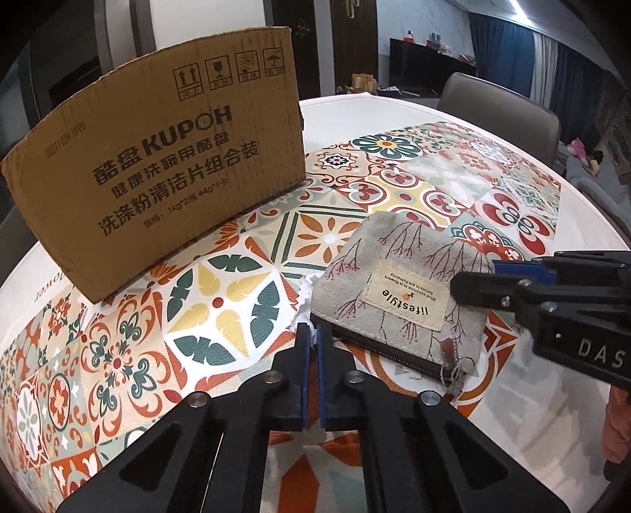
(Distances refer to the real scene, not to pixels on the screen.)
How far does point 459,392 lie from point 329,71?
2834 mm

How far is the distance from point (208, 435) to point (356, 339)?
85 mm

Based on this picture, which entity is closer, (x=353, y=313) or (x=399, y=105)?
(x=353, y=313)

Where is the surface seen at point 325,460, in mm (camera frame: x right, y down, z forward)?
(6, 89, 86)

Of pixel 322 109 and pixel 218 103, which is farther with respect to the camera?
pixel 322 109

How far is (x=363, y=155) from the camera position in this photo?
268mm

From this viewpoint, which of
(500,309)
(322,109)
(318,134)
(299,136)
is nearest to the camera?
(500,309)

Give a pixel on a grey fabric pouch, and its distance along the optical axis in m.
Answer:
(398, 292), 0.124 m

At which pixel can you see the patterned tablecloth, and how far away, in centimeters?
(197,308), 14.4 centimeters

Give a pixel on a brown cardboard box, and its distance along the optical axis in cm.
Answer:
(158, 178), 13.1 cm

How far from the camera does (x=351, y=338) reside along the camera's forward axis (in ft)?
0.398

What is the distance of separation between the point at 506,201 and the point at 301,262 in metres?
0.243

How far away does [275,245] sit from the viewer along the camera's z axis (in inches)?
6.88

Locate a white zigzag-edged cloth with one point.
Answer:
[305,304]

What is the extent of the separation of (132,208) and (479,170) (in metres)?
0.379

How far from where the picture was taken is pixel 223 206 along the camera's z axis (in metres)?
0.182

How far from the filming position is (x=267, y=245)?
0.175 meters

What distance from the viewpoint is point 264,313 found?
140 mm

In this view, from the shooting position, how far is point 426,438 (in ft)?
0.168

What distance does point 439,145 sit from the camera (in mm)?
298

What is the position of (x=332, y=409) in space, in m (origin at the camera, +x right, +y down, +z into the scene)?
(0.006, 0.045, 0.067)
